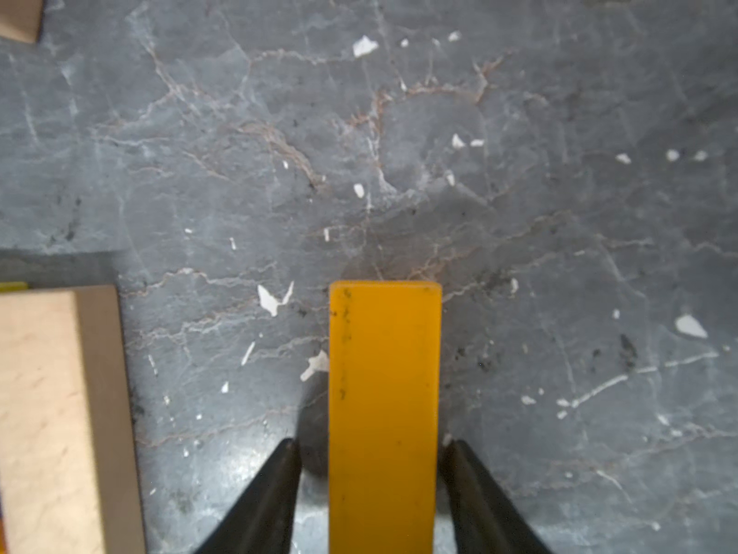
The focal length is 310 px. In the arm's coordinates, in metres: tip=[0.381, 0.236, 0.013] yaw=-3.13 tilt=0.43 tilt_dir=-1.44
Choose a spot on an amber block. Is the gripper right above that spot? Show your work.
Amber block: at (383, 365)
Going straight down, the gripper lands at: (379, 454)
Gap right in the picture ≈ 0.001 m
Gap up in the picture ≈ 0.030 m
Picture right, in the arm's axes = (cos(yaw), sin(yaw)) = (cos(-3.13), sin(-3.13)) = (-1.000, -0.012)
Picture up, in the arm's axes = (-sin(yaw), cos(yaw)) = (0.012, -1.000)
Move = gap right × picture right + gap up × picture up = 0.001 × (-1.000, -0.012) + 0.030 × (0.012, -1.000) = (-0.001, -0.030) m
Target = tip + move = (0.381, 0.236) + (-0.001, -0.030) = (0.380, 0.206) m
Distance to move = √((-0.001)² + (-0.030)²) = 0.030 m
Lined up (within 0.02 m)? 0.030 ≥ 0.02, so no
